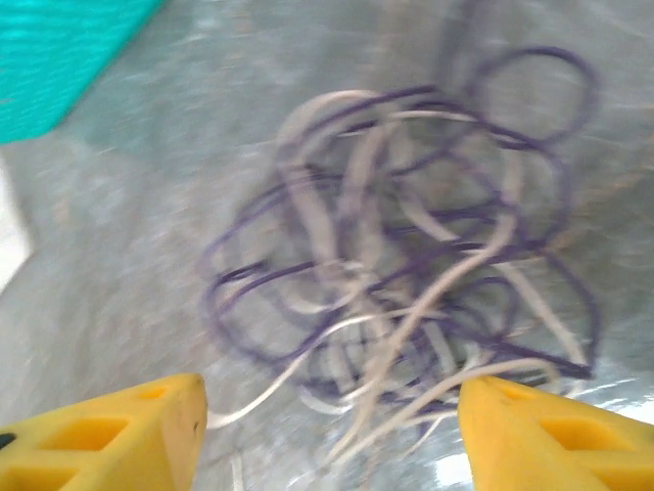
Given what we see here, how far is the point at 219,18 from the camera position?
178 mm

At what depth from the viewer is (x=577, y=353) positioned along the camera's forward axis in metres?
0.12

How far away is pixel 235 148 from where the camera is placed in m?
0.19

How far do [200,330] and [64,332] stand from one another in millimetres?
185

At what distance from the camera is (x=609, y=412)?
7.1 cm

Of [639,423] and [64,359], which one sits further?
[64,359]

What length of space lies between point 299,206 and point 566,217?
3.89 inches

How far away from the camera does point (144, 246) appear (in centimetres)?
24.2

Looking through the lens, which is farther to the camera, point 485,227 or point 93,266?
point 93,266

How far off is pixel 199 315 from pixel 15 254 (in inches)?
8.26

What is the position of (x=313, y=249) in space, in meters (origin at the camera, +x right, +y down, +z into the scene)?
(-0.008, 0.003, 0.170)

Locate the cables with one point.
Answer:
[409,256]

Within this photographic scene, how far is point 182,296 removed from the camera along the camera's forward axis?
228 mm

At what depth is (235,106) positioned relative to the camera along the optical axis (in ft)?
0.60

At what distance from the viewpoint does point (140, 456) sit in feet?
0.21

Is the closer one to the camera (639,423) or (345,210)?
(639,423)

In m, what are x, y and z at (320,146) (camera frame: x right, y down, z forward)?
(-0.004, -0.038, 0.160)
